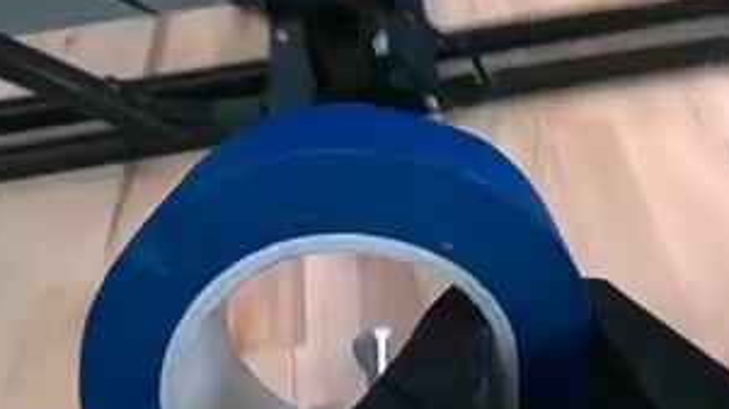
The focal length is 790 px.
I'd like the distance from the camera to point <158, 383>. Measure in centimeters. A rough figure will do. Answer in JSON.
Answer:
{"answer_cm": 9}
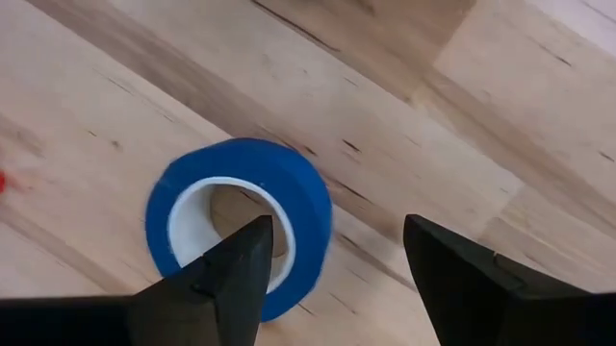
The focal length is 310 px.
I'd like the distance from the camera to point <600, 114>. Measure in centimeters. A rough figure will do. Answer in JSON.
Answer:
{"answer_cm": 10}
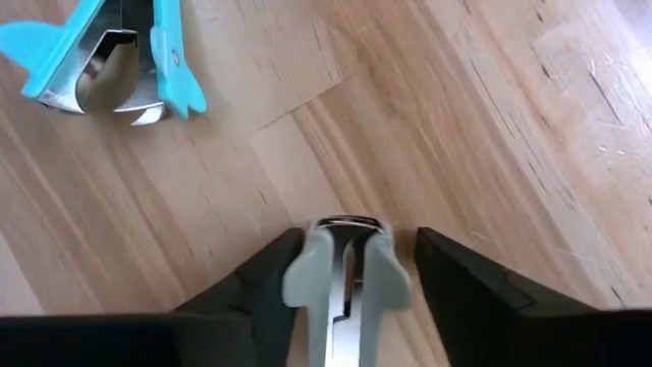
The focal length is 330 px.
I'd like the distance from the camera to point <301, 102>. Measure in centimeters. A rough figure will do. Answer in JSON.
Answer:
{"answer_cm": 11}
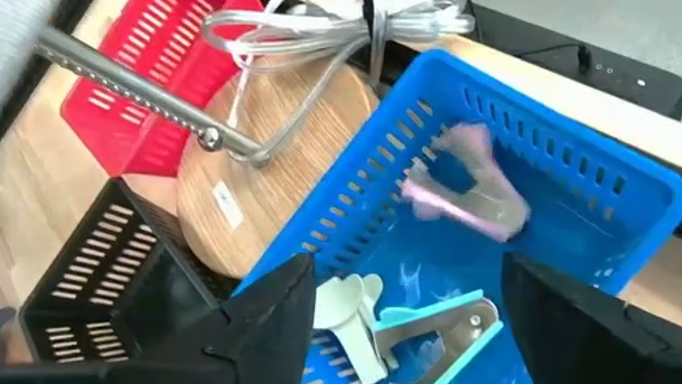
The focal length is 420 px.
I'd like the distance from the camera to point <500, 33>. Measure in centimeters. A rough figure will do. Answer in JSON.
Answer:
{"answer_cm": 22}
